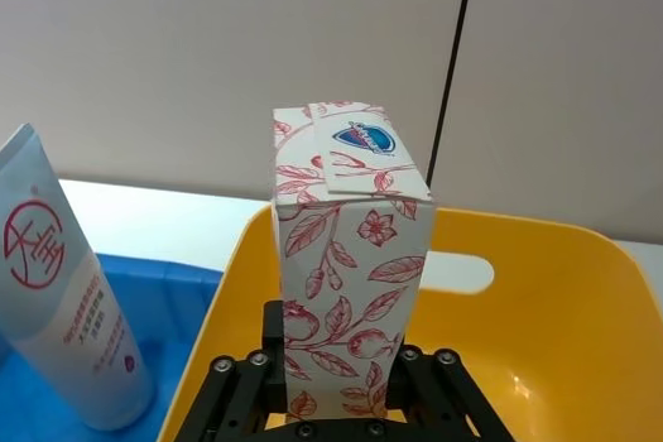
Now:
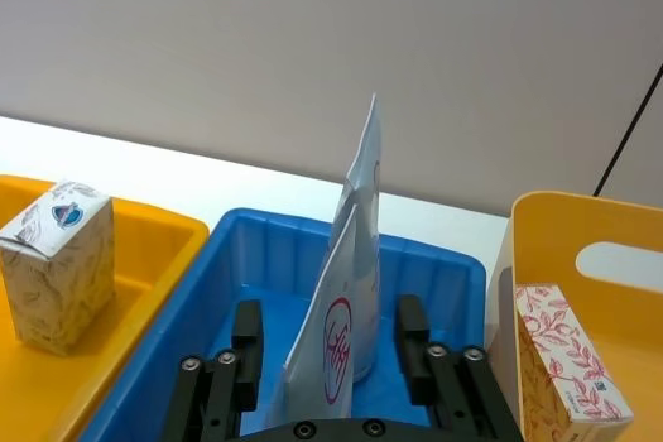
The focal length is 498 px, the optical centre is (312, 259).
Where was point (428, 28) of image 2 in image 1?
[209, 20]
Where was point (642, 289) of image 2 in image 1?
[433, 291]
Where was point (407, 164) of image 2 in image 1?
[235, 166]
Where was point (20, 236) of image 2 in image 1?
out of view
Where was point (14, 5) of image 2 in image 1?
out of view
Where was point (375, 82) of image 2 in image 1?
[175, 83]
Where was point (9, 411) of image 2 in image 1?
out of view
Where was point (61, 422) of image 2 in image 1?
out of view
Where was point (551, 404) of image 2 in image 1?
out of view
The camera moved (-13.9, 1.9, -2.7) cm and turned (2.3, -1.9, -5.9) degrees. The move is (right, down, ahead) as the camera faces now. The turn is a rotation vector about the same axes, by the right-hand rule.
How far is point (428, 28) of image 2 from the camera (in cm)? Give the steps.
Same point in image 1: (209, 20)
Lens distortion: small
Without the rotation = (209, 20) rotated by (-2.3, 1.9, 5.9) degrees = (251, 37)
Disparity in x = 251 − 428 = -177 px
Pixels from centre = 251 − 312 = -61 px
Depth = (focal length × move right − pixels from centre × move ahead) ÷ disparity = (498 × (-13.9) − (-61) × (-2.7)) ÷ (-177) = (-6922.2 − 164.7) ÷ (-177) = -7086.9 ÷ (-177) = 40.0 cm
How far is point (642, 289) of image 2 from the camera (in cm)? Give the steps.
Same point in image 1: (433, 291)
Lens distortion: small
Without the rotation = (433, 291) rotated by (-2.3, 1.9, 5.9) degrees = (446, 325)
Disparity in x = 446 − 642 = -196 px
Pixels from centre = 446 − 312 = 134 px
Depth = (focal length × move right − pixels from centre × move ahead) ÷ disparity = (498 × (-13.9) − 134 × (-2.7)) ÷ (-196) = (-6922.2 − (-361.8)) ÷ (-196) = -6560.4 ÷ (-196) = 33.5 cm
